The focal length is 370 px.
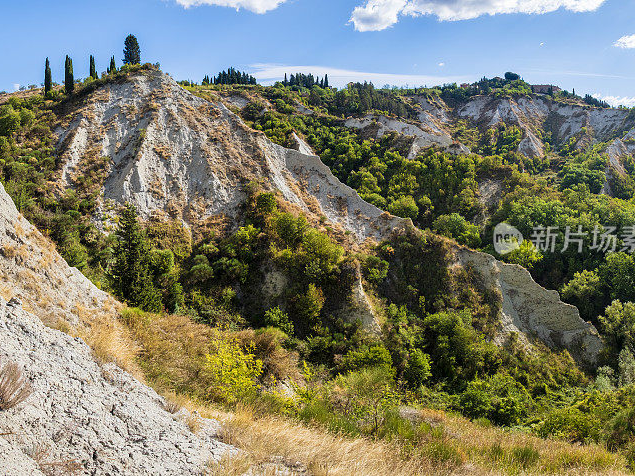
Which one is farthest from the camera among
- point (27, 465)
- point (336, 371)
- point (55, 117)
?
point (55, 117)

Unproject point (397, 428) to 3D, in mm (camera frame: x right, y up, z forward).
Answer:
(1866, -4458, 8702)

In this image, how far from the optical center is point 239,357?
12.3 m

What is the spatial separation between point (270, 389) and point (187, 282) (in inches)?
503

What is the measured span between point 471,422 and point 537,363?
15842 mm

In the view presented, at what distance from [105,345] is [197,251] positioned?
20633 mm

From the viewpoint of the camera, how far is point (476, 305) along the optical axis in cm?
2931

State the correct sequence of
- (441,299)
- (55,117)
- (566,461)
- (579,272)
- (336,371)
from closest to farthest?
(566,461)
(336,371)
(441,299)
(55,117)
(579,272)

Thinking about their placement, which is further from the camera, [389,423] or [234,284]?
[234,284]

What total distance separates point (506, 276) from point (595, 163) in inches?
1984

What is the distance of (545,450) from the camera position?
29.5 ft

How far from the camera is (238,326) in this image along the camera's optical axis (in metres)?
23.3

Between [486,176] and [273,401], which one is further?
[486,176]

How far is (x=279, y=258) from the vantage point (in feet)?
86.6

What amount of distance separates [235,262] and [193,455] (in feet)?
68.6

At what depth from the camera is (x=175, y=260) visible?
2652 cm

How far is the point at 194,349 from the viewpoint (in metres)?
12.0

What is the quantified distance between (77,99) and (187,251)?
2478cm

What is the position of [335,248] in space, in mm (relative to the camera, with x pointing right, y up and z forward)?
(1287, -760, 26917)

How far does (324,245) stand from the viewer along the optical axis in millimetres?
26598

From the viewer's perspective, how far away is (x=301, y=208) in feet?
110

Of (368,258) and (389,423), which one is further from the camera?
(368,258)

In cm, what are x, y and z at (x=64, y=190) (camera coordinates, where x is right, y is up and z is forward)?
(-1940, 364, 2829)
